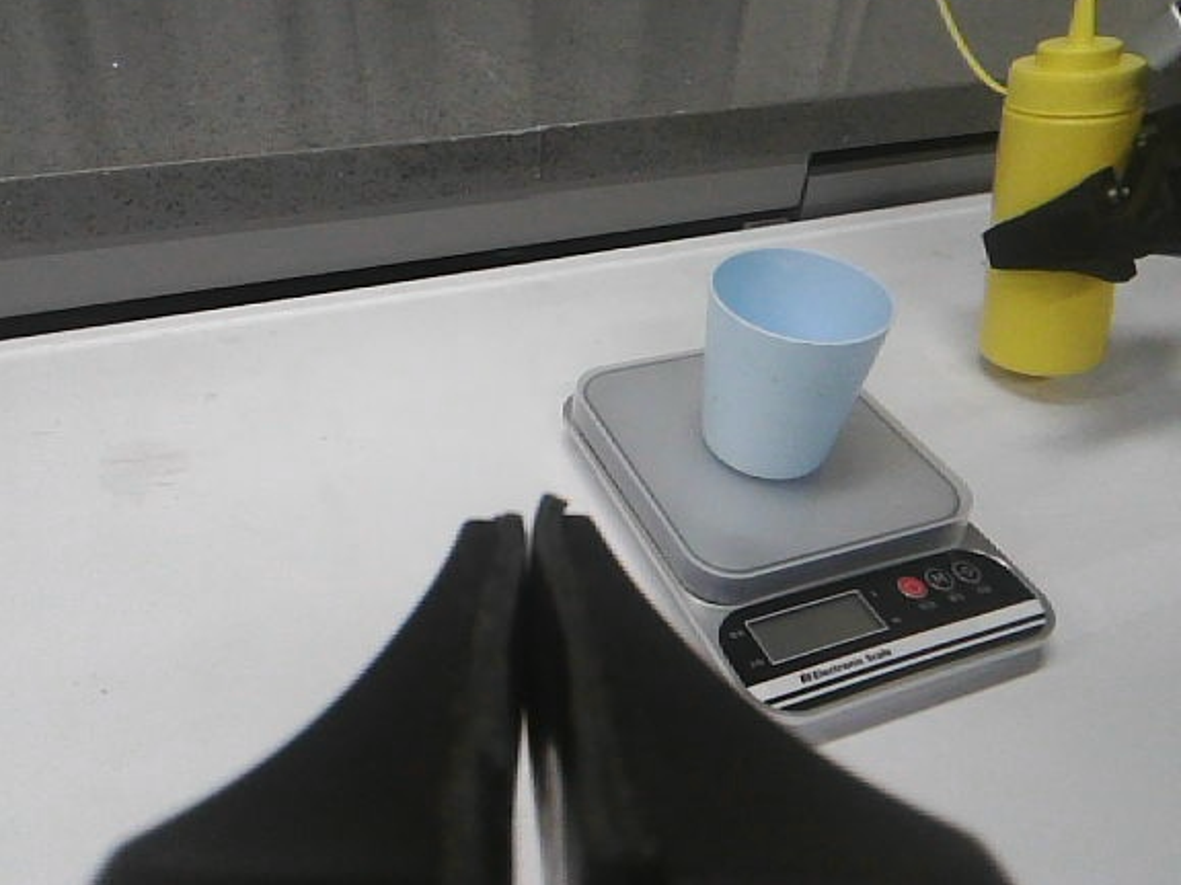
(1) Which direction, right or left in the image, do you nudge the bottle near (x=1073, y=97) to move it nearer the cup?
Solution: Left.
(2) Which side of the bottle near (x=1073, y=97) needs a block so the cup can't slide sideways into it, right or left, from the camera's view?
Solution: Left.
